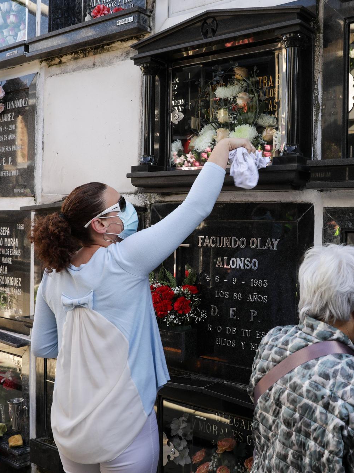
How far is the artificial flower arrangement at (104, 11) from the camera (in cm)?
418.4
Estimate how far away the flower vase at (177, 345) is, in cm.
344.9
